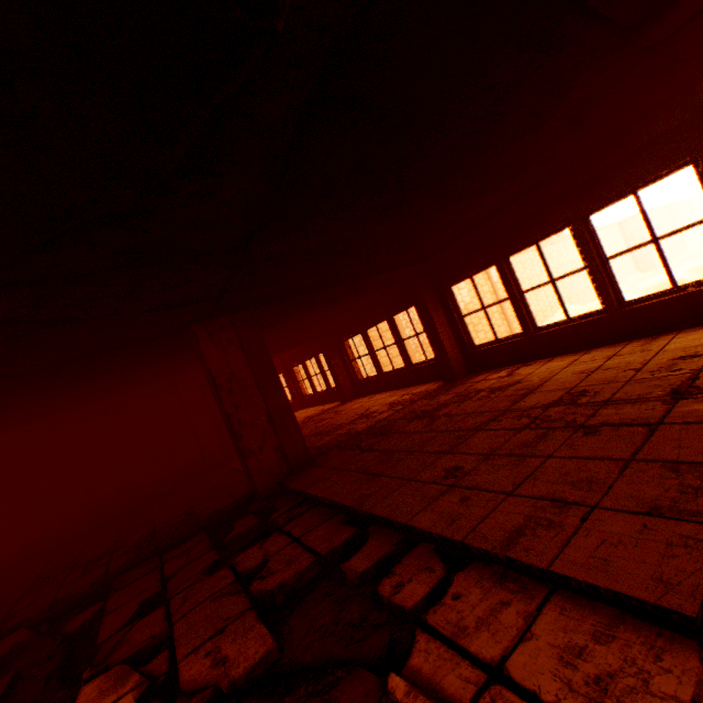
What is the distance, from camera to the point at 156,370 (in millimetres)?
7625

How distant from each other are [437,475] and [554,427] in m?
1.15

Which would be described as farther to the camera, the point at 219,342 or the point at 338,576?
the point at 219,342

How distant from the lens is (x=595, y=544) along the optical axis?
5.65 feet

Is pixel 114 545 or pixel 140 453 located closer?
pixel 114 545

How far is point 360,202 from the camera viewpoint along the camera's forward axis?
3.38m

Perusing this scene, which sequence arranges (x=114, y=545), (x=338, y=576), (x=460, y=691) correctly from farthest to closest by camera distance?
(x=114, y=545)
(x=338, y=576)
(x=460, y=691)

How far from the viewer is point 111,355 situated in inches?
200

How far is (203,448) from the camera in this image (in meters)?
9.41

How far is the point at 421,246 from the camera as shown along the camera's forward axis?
20.3ft

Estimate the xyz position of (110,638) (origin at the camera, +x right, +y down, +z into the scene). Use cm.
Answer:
(-200, 238, 292)

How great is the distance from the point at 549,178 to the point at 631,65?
2.44 m

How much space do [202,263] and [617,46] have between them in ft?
12.0

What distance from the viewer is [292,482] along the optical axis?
4910 millimetres

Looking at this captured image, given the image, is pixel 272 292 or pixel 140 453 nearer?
pixel 272 292

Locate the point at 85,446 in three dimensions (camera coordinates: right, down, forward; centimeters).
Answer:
(-622, 222, 821)

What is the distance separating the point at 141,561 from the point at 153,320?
3074 mm

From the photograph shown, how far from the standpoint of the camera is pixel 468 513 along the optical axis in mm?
2428

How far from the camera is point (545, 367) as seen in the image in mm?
5570

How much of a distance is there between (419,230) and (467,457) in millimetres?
3285

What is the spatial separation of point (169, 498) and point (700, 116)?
1041 centimetres

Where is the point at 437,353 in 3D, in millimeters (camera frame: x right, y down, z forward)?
(1917, 37, 7812)

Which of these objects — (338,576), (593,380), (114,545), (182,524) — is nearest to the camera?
(338,576)
